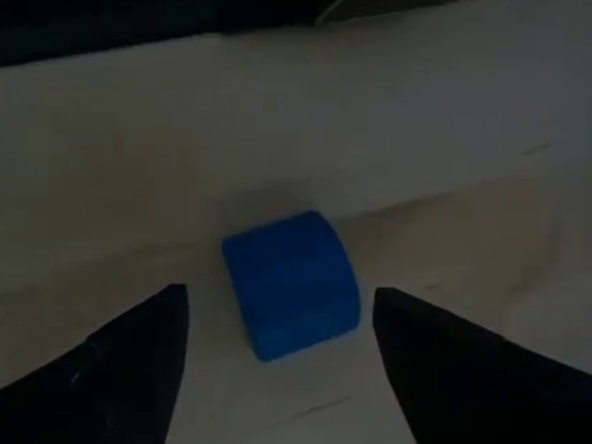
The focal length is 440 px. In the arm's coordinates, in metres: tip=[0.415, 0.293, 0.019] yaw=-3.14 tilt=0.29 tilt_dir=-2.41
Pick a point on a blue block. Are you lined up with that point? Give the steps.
Blue block: at (286, 257)
Spot straight below the gripper: (277, 290)
Offset right in the image ~ 0.003 m
Offset up in the image ~ 0.008 m
Image right, in the arm's axes = (cos(yaw), sin(yaw)) = (cos(-3.14), sin(-3.14)) = (-1.000, -0.002)
Image up, in the arm's axes = (-sin(yaw), cos(yaw)) = (0.002, -1.000)
Move = offset right * image right + offset up * image up = 0.003 * (-1.000, -0.002) + 0.008 * (0.002, -1.000) = (-0.003, -0.008) m
New position = tip + move = (0.415, 0.293) + (-0.003, -0.008) = (0.412, 0.285) m
Distance to move = sqrt((-0.003)**2 + (-0.008)**2) = 0.009 m
Lined up (within 0.02 m)? 0.009 < 0.02, so yes
